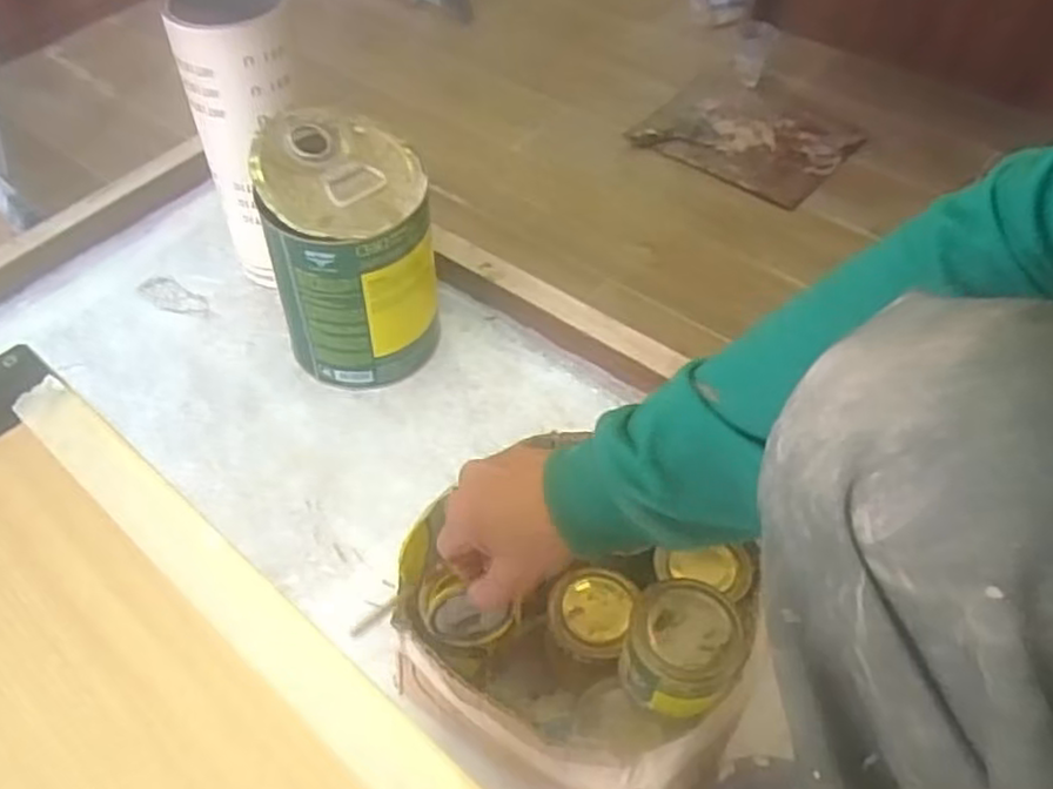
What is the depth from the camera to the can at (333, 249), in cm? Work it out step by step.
Edges: (326, 111), (363, 389)
Physical span across the view: about 27.9 cm
Span in pixels = sqrt((363 - 326)^2 + (389 - 111)^2) = 280 px
Focal length: about 830 px
Distance = focal length * physical span / span in pixels = 830 * 27.9 / 280 = 82.7 cm
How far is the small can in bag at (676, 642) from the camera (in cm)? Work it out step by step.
Edges: (685, 581), (685, 721)
Physical span across the view: about 9.3 cm
Span in pixels = 721 - 581 = 140 px
Distance = focal length * physical span / span in pixels = 830 * 9.3 / 140 = 55.1 cm
